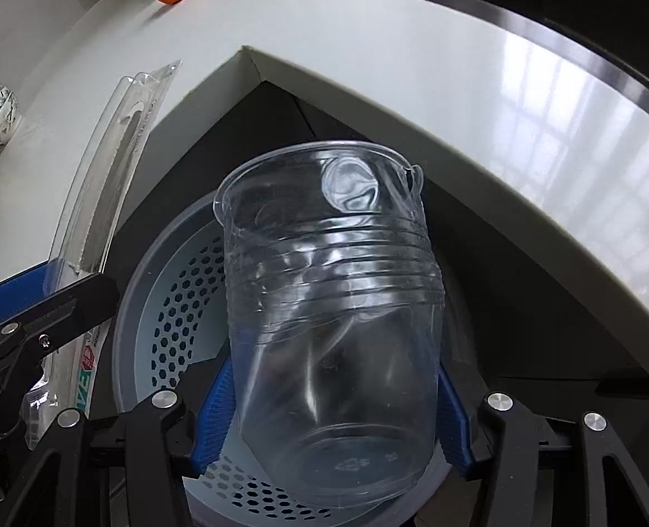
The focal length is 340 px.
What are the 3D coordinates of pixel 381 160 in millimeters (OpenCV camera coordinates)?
(16, -28, 90)

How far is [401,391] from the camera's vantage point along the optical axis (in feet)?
0.26

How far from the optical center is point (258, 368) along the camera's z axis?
3.47 inches

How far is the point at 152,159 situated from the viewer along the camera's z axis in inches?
8.29

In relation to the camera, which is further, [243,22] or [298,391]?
[243,22]

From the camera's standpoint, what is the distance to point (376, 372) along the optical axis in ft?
0.26

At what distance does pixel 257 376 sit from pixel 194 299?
0.785 feet

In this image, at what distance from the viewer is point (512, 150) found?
115 mm

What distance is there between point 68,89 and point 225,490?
509mm

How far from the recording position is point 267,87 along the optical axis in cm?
24.0

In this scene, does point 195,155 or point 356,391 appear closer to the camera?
point 356,391

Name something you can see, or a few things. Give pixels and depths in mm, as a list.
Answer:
- plastic cup [330, 320]: 82 mm

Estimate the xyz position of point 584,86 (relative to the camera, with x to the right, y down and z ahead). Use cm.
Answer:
(12.5, -8.5, 11.2)

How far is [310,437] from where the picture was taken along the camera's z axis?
7.9cm

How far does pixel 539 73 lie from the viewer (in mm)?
121

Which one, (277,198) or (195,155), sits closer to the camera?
(277,198)

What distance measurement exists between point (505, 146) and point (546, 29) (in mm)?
101

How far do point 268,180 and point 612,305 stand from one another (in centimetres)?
13.4
